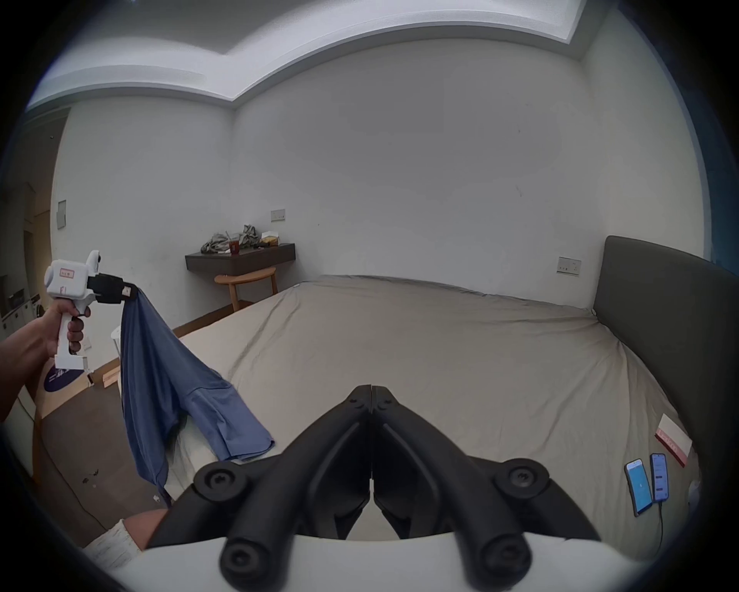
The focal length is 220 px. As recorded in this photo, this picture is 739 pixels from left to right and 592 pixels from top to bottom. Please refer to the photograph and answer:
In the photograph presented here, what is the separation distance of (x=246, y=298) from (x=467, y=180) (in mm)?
2321

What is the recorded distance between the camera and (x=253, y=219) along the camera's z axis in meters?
1.837

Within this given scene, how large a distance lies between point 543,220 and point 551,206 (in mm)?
108

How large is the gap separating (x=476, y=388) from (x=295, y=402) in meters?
0.470

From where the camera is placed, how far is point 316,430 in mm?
72

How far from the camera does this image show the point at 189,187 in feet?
4.748

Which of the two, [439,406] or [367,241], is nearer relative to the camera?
[439,406]

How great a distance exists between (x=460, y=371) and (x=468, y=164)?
3.764 feet

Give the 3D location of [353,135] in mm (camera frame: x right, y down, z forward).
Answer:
(-108, -1120, 1256)

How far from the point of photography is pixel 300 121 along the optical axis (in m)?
1.352

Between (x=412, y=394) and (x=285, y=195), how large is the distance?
1.748 meters

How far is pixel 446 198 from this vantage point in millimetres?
1180

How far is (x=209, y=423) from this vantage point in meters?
0.364

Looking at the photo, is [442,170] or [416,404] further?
[442,170]

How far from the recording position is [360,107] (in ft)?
3.812

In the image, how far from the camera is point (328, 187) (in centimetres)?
145.4

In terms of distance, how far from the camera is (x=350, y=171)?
1355 mm

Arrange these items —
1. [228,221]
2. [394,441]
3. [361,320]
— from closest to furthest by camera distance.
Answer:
1. [394,441]
2. [361,320]
3. [228,221]

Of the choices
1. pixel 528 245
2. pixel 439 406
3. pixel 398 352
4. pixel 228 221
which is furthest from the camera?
pixel 228 221

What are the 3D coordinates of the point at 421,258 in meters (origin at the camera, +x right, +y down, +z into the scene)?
(0.336, -0.241, 1.363)

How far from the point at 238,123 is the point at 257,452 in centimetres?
276.9

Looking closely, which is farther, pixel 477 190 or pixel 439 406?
pixel 477 190

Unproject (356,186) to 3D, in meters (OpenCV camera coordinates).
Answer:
(-0.085, -0.748, 1.376)
